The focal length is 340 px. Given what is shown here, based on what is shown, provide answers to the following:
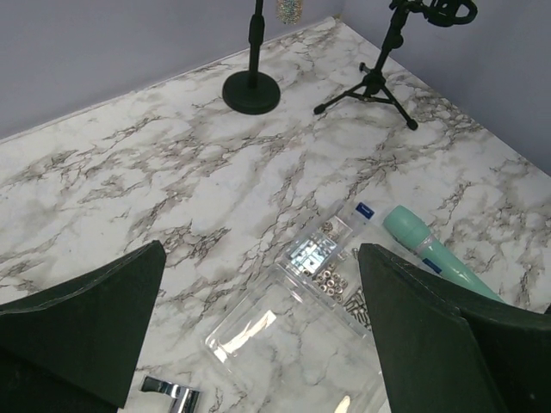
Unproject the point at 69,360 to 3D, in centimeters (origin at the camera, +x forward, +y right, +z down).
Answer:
(8.1, -5.1, 3.7)

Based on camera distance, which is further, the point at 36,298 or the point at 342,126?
the point at 342,126

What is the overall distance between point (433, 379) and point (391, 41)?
57.7cm

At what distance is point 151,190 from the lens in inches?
19.97

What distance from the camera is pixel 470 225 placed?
54.9cm

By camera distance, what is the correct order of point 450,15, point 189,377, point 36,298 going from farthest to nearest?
point 450,15, point 189,377, point 36,298

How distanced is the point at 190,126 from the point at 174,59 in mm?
152

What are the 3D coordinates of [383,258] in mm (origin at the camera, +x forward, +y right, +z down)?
(121, 38, 17)

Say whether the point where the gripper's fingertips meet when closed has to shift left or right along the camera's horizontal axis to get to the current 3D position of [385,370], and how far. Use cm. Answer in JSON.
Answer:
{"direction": "right", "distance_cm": 4.4}

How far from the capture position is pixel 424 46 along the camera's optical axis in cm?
73.5

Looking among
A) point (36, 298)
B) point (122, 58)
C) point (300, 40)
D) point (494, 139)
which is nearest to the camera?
point (36, 298)

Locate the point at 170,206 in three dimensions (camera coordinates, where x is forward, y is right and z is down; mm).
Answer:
(497, -158, -7)

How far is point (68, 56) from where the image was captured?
1.654 feet

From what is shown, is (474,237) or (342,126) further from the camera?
(342,126)

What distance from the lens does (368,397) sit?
15.68 inches

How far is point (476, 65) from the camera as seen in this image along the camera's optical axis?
673 mm

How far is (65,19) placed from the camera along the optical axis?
469 mm

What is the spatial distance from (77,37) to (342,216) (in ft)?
1.572

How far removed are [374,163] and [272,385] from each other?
39.1 centimetres

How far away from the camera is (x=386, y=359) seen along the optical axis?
0.116 meters

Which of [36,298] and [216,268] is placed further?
[216,268]

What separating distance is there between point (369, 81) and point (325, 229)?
29.9cm

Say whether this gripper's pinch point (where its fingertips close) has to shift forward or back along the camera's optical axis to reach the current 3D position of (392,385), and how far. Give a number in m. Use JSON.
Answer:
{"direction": "back", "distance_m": 0.040}

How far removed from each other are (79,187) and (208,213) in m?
0.195

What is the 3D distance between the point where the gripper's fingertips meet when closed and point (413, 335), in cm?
7.3

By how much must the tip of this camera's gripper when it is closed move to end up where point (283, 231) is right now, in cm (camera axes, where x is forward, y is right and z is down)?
(35.1, 1.5, 1.1)

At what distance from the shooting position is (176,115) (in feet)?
1.944
